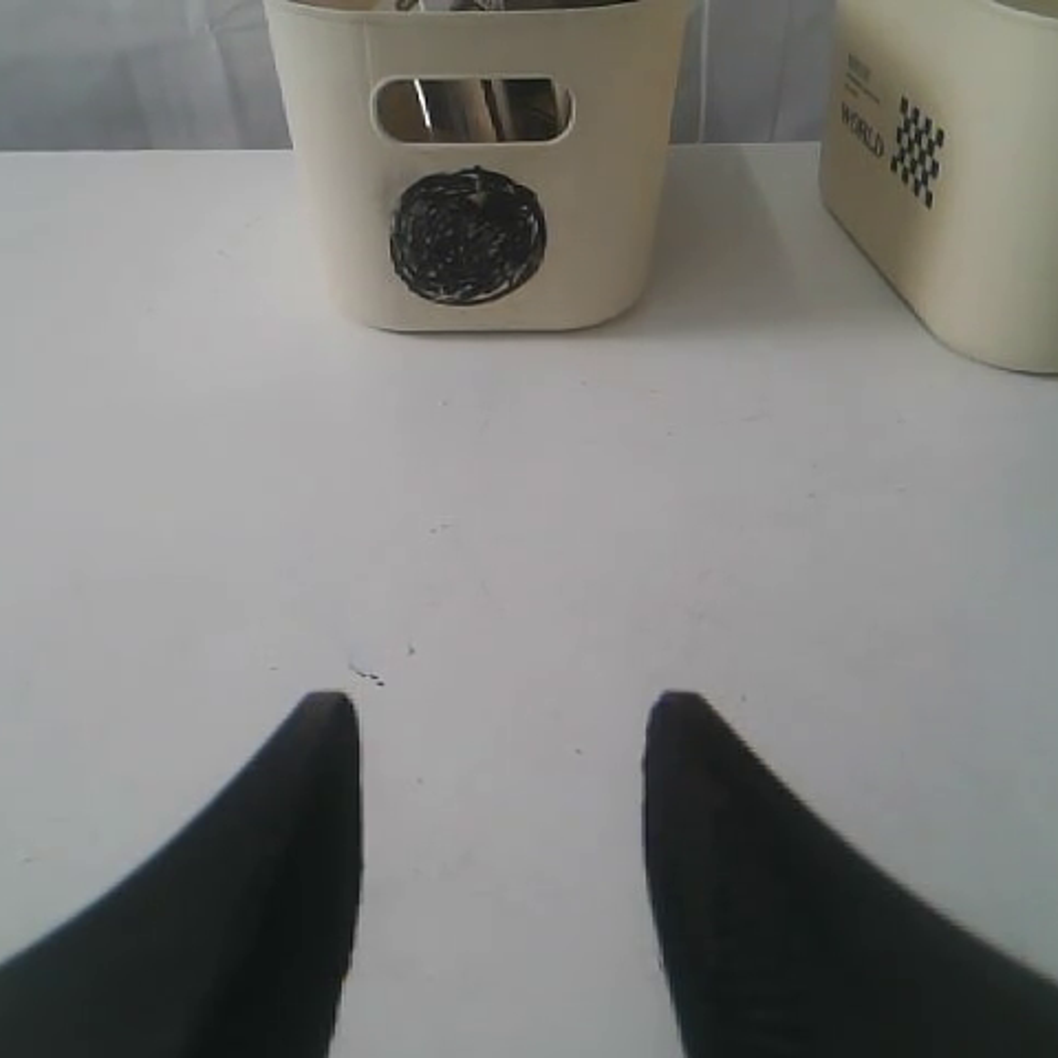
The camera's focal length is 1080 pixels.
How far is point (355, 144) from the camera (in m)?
0.44
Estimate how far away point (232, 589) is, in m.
0.37
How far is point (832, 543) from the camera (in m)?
0.38
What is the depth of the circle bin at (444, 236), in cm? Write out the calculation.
Physical size: about 15.6 cm
Opposite edges: (298, 165), (664, 165)
Size in pixels = 664 - 298 = 366 px
Depth = focal length * physical size / size in pixels = 1080 * 15.6 / 366 = 46.0 cm
